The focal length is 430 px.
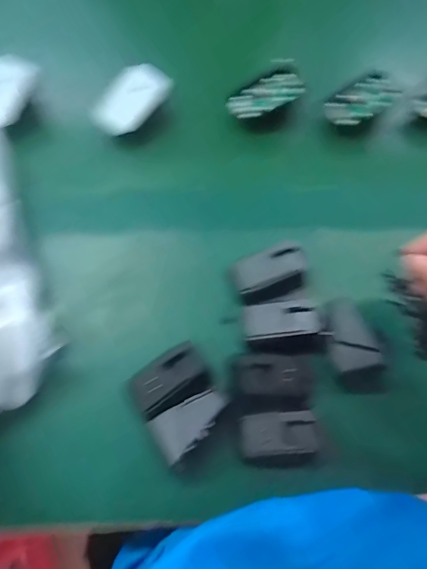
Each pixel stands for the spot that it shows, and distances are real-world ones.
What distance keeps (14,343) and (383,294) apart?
1.062 ft

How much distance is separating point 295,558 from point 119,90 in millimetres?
416

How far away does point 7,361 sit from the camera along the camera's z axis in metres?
0.33

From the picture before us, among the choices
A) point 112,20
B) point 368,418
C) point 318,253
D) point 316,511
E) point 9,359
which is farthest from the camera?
point 112,20

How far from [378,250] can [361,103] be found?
0.16 metres

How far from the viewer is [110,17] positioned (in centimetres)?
75.0

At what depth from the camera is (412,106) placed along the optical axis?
46.2cm

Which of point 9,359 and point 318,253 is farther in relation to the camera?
point 318,253

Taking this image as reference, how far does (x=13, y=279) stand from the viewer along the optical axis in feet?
1.14

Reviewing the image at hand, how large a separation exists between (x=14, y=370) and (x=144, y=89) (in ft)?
0.94

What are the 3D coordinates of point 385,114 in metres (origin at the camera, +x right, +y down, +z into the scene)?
(0.192, -0.190, 0.478)

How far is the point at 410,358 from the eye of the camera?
387 mm

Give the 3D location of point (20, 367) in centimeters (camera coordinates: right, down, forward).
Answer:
(-14.9, 6.4, 33.0)

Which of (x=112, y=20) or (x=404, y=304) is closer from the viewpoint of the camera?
(x=404, y=304)

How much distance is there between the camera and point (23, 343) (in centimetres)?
33.1

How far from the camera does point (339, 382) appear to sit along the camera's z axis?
0.38 metres

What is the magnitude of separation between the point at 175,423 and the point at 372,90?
1.262 feet

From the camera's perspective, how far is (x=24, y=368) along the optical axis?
0.33 metres

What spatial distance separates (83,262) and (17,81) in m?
0.21

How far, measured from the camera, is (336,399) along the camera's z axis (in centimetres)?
37.9

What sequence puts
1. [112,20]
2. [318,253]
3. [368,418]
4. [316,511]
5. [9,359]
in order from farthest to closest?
[112,20] → [318,253] → [368,418] → [9,359] → [316,511]

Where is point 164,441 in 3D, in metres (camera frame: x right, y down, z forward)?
(-0.036, 0.117, 0.318)

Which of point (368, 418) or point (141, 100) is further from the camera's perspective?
point (141, 100)
